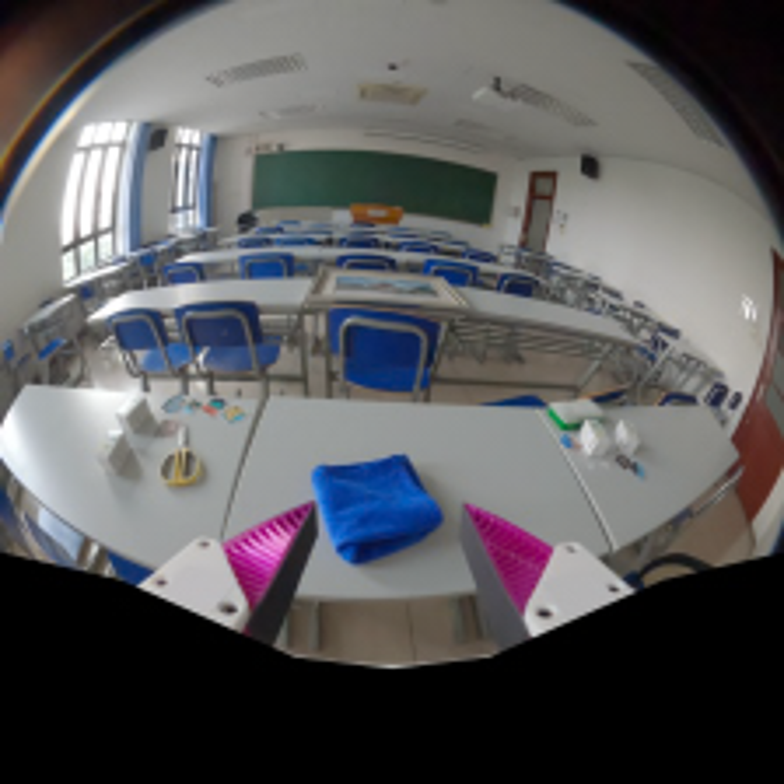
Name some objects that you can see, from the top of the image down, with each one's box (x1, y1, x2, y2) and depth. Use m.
- green chalkboard: [252, 150, 497, 224], 5.457 m
- brown door: [518, 172, 556, 252], 4.820 m
- blue chair: [238, 252, 294, 280], 1.811 m
- blue chair: [424, 259, 476, 287], 1.971 m
- blue chair: [161, 262, 206, 284], 1.594 m
- framed picture: [308, 266, 469, 308], 1.228 m
- blue chair: [497, 273, 539, 298], 2.048 m
- blue chair: [175, 301, 280, 399], 1.066 m
- blue chair: [329, 308, 441, 402], 1.068 m
- blue chair: [108, 308, 192, 396], 0.978 m
- yellow scissors: [161, 424, 203, 486], 0.409 m
- blue folded towel: [312, 455, 441, 564], 0.365 m

